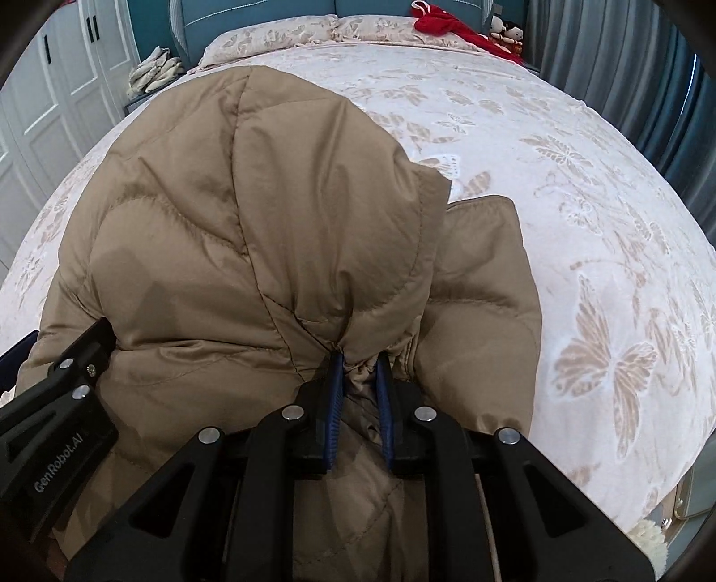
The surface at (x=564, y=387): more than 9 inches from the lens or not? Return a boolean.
false

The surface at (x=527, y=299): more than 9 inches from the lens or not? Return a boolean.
false

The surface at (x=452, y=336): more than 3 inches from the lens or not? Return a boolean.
true

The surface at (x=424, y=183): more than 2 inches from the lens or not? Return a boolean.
true

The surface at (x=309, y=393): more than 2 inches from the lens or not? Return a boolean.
true

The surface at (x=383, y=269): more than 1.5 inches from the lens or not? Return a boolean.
true

